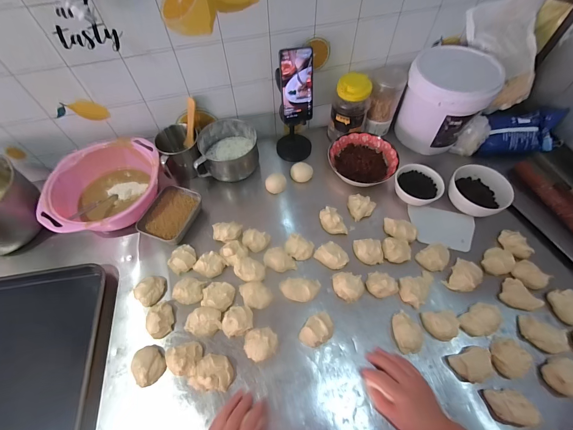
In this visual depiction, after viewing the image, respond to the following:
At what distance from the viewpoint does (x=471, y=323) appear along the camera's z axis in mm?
528

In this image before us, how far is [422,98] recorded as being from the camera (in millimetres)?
687

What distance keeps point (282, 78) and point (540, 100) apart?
0.778 metres

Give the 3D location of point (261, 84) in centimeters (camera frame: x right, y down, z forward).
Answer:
(-6.3, -32.5, 69.5)

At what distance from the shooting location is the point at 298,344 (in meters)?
0.530

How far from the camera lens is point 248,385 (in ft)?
1.626

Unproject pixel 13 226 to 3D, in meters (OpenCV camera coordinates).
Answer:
(-0.585, 0.024, 0.598)

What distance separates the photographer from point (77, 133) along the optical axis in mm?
669

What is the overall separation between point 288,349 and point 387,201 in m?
0.453

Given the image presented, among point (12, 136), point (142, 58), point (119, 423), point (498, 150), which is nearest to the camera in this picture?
point (119, 423)

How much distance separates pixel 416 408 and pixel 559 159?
2.658ft

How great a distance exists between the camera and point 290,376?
0.503m

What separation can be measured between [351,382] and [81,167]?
0.773 m

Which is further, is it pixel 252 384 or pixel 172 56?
pixel 172 56

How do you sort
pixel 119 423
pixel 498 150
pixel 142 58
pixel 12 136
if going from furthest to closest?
pixel 498 150 > pixel 12 136 > pixel 142 58 > pixel 119 423

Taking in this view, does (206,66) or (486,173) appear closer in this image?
(206,66)

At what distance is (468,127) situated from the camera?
2.414 ft

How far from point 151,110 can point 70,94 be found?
155mm

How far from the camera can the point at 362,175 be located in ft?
2.299

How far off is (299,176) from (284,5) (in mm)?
365

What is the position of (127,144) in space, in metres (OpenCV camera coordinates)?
(-0.405, -0.179, 0.710)

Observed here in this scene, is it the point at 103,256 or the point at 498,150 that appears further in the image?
the point at 498,150

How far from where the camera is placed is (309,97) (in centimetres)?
67.9
